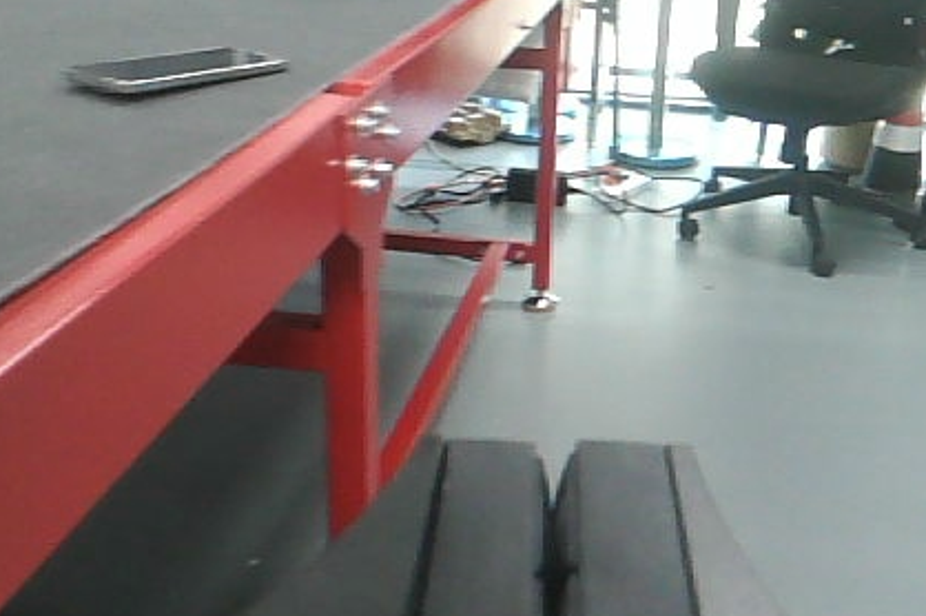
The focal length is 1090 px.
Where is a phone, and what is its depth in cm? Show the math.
Pixel: (178, 69)
Edges: (70, 85), (279, 60)
Size in the image = √((279 − 70)² + (85 − 60)²) = 210 px
Physical size ≈ 16.3 cm
Depth = focal length × physical size / size in the image = 1090 × 16.3 / 210 = 84.6 cm
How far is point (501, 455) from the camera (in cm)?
11.8
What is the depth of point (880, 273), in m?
2.617
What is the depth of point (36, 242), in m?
0.529
